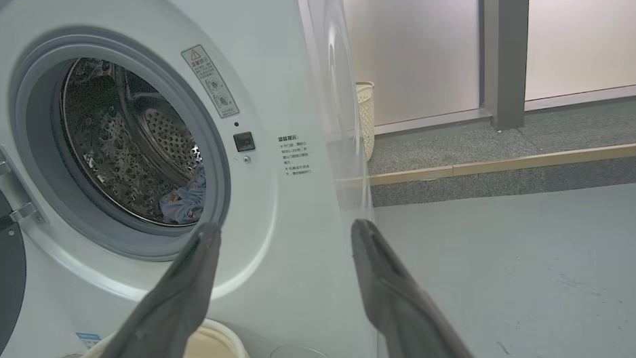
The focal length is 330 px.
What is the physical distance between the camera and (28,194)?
0.484 m

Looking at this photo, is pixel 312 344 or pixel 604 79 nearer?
pixel 312 344

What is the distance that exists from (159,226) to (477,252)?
2.412ft

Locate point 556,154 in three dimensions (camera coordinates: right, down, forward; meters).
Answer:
(0.656, -0.066, 0.973)

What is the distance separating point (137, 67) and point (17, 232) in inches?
14.18

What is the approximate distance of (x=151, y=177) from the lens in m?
0.779

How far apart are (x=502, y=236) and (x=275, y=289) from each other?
0.674m

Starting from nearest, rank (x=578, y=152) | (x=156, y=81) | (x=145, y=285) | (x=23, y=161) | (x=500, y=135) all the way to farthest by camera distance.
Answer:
(x=156, y=81), (x=23, y=161), (x=145, y=285), (x=578, y=152), (x=500, y=135)

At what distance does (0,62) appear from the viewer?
1.261 feet

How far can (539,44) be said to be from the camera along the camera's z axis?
1.150 meters

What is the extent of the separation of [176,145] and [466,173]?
32.60 inches

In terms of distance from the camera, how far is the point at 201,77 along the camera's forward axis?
14.13 inches

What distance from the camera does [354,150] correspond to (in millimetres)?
593

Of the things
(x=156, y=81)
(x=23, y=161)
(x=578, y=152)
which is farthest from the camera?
(x=578, y=152)

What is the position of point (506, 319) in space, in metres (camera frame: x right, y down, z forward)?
(0.361, 0.272, 0.667)

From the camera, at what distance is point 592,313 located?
647mm

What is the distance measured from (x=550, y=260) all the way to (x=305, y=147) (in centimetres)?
71.7

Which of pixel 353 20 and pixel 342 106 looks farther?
pixel 353 20

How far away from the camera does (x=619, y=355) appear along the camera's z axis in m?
0.564

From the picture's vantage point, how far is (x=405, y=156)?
1.146 meters

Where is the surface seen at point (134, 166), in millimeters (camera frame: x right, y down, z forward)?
(-436, -30, 753)

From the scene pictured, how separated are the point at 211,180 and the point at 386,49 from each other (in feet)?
3.219

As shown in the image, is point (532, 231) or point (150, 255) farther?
point (532, 231)
